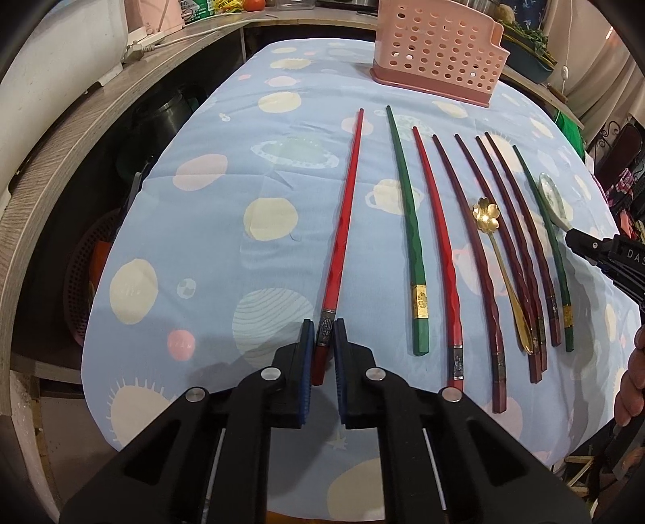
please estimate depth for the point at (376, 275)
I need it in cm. 14.1 cm.
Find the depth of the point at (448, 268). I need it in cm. Around 14.1 cm.
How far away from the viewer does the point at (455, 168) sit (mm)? 186 mm.
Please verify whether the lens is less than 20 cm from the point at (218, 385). yes
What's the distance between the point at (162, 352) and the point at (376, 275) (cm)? roughly 13.6 cm
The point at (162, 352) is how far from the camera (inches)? Close to 4.6 in.
